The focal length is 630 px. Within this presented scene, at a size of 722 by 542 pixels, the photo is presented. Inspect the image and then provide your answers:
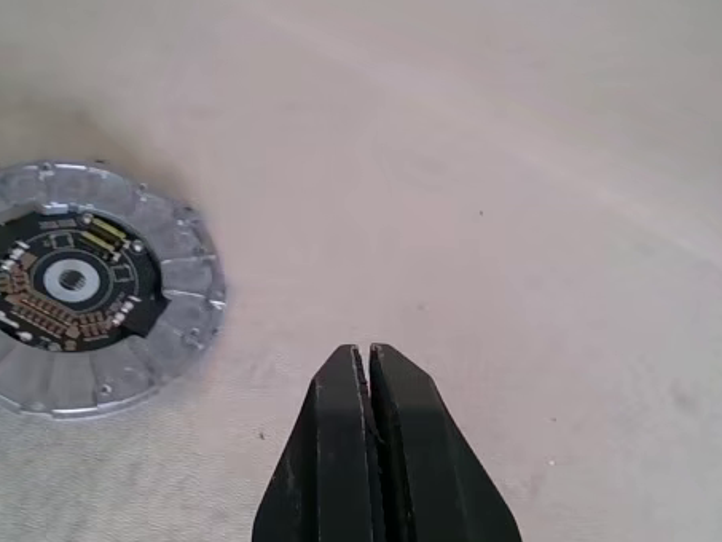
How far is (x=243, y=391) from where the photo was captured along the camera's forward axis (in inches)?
7.51

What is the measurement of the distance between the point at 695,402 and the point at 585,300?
4.5 cm

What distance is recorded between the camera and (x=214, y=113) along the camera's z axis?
0.778ft

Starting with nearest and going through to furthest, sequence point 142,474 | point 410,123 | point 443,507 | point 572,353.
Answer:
1. point 443,507
2. point 142,474
3. point 572,353
4. point 410,123

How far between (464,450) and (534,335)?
0.14 m

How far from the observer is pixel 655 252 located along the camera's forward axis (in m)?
0.23

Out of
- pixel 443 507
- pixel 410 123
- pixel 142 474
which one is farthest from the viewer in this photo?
pixel 410 123

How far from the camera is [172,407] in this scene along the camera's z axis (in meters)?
0.18

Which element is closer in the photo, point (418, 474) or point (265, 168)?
point (418, 474)

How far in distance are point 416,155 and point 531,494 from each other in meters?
0.12

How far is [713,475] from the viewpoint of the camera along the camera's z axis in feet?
0.64

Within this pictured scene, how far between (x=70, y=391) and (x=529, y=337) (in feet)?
0.46

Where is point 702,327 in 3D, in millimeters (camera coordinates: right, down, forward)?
(114, 19, 222)

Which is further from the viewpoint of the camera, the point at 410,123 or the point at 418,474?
the point at 410,123

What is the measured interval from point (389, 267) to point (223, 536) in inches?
3.89

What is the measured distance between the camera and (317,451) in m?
0.07

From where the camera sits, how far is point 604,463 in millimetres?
189

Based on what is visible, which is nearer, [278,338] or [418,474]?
[418,474]

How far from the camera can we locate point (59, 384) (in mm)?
159

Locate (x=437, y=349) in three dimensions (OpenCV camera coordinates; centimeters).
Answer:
(2.4, 2.5, 20.1)

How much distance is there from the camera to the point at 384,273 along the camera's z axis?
0.697 ft

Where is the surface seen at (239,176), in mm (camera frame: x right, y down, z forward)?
(-44, -35, 225)

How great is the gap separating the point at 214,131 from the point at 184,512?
0.14 metres
